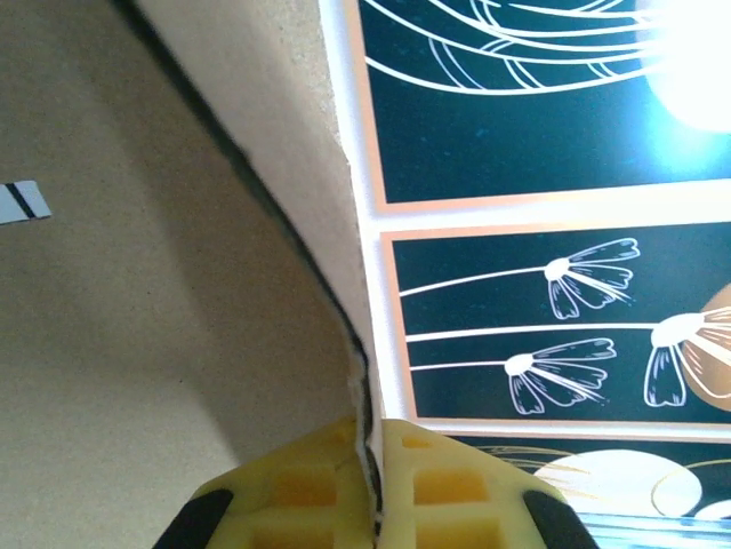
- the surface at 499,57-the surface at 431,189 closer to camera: surface at 499,57
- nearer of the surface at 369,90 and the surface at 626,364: surface at 369,90
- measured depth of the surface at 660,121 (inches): 14
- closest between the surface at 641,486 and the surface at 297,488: surface at 297,488
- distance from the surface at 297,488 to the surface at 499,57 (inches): 14
